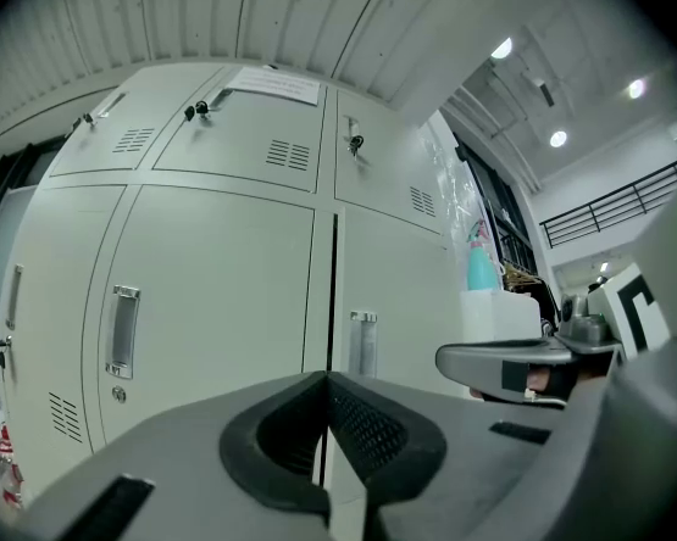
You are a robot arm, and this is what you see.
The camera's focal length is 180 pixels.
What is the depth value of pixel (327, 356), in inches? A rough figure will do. Roughly 8 inches.
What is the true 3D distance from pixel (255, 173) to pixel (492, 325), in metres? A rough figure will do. About 0.51 metres, straight-line.
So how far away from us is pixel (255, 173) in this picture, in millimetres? 243 millimetres from the camera.
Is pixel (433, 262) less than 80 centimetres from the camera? Yep.
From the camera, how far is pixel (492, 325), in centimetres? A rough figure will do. It's about 31 centimetres away.
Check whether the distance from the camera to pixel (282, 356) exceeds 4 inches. Yep.
